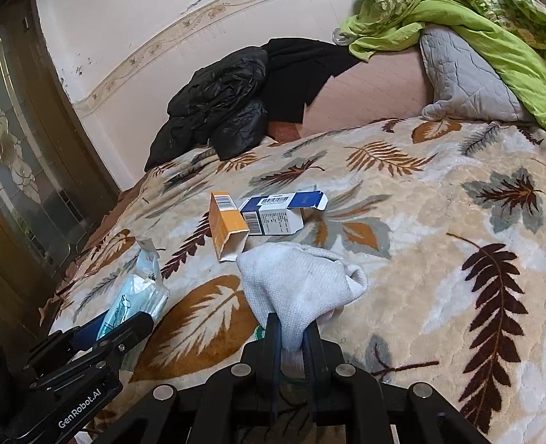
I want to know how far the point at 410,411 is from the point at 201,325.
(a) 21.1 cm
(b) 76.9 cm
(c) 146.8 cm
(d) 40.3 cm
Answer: a
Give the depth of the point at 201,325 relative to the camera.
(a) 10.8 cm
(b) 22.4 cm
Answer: b
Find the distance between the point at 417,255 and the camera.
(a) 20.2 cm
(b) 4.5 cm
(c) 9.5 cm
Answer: a
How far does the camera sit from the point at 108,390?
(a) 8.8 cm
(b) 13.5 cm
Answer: a
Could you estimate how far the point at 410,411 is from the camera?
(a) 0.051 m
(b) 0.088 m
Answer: a
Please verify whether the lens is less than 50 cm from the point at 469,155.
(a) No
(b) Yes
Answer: b
